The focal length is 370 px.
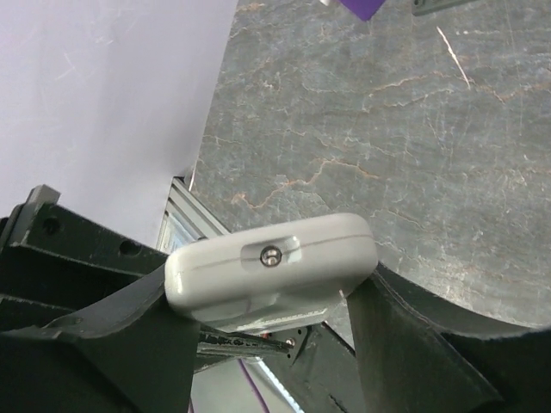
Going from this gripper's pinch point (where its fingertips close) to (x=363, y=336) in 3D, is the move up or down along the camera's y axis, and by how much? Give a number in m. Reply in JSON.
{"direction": "down", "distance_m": 0.023}

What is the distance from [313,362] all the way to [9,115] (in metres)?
0.53

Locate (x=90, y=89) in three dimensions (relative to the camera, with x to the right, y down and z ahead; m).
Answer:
(-0.278, -0.177, 0.560)

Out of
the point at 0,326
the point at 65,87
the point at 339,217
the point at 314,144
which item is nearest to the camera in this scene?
the point at 339,217

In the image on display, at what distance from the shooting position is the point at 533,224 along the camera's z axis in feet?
0.94

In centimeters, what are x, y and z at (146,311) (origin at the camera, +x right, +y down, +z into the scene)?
(-2.8, 2.3, 8.1)

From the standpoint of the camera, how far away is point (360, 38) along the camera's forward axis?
0.40 m

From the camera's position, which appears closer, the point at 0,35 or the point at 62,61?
the point at 0,35

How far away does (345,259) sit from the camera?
94mm

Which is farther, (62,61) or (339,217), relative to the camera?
(62,61)

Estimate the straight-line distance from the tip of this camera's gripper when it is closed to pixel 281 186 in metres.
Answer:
0.35

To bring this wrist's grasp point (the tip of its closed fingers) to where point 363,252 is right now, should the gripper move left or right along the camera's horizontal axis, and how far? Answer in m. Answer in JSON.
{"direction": "right", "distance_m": 0.023}

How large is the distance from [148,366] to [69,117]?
0.58 metres

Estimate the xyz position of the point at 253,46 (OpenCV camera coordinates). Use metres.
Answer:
(-0.032, -0.233, 0.542)

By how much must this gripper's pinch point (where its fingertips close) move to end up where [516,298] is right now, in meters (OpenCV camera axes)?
(0.194, 0.056, 0.145)

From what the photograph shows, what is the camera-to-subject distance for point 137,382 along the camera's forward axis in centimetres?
7.5

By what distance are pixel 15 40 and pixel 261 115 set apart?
13.04 inches

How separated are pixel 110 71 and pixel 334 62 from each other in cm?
34.8

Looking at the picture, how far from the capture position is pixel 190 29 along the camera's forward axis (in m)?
0.60

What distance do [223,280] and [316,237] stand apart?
0.084 ft

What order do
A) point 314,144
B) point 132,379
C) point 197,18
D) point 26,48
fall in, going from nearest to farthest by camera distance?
point 132,379 < point 314,144 < point 26,48 < point 197,18

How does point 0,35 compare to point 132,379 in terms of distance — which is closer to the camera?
point 132,379

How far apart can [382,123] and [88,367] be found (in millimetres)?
374

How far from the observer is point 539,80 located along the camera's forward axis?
283mm

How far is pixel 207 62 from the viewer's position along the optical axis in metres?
0.65

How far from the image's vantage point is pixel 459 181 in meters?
0.33

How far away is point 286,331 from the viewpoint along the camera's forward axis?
0.47 metres
